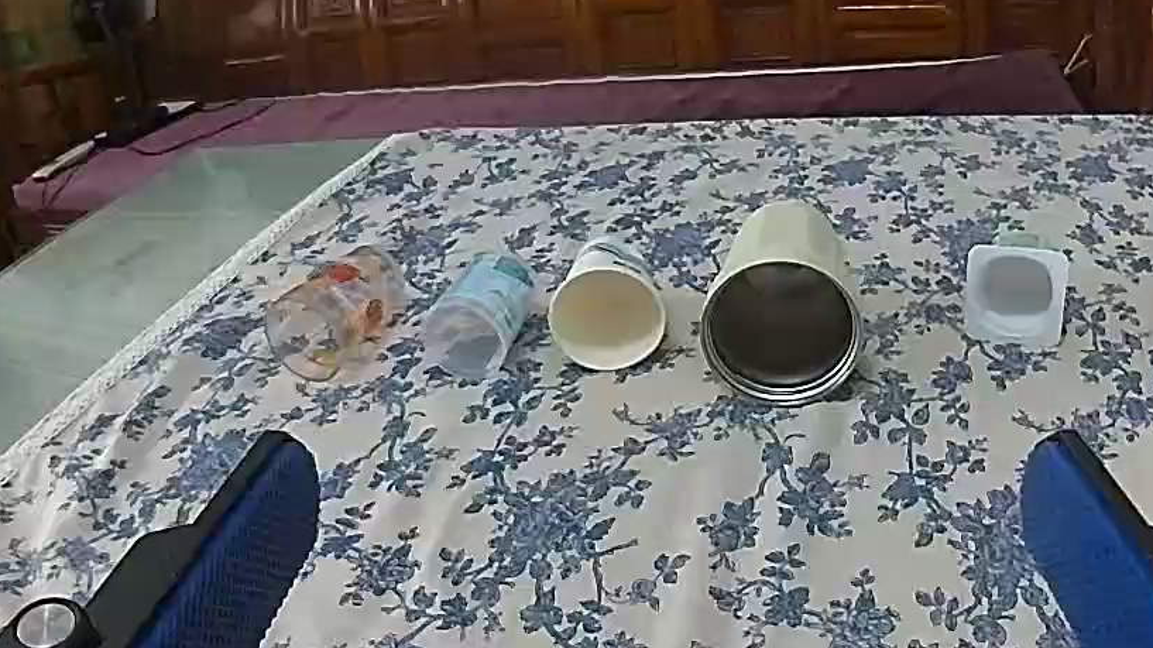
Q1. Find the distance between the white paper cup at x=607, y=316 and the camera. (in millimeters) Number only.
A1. 539

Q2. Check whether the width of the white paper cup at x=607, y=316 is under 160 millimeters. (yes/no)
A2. Yes.

